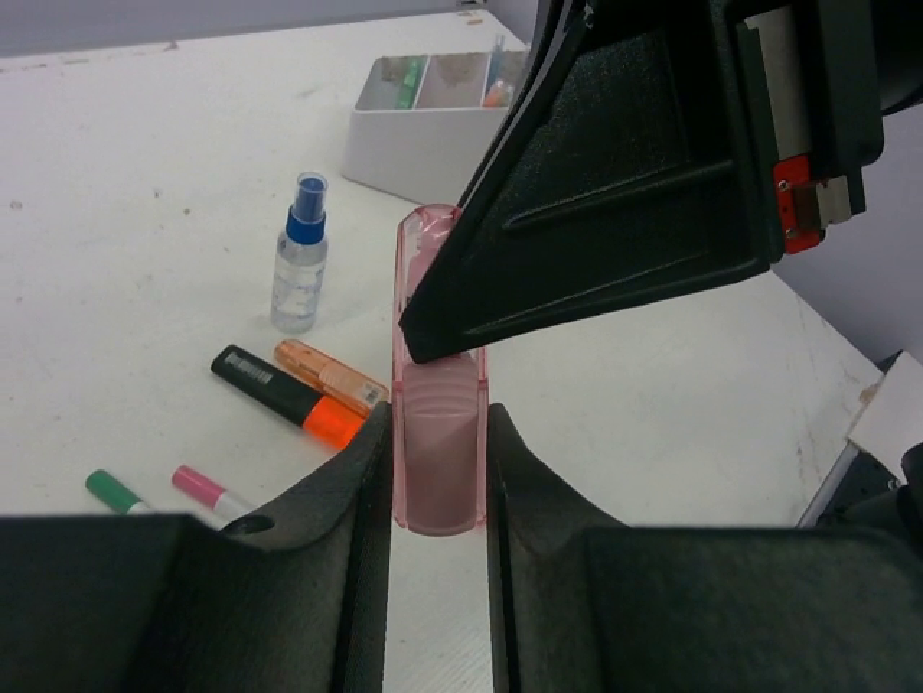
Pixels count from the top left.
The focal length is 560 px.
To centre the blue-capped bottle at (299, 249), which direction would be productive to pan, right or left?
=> Left
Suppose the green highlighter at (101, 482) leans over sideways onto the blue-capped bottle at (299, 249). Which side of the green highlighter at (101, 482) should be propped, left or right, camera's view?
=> Right
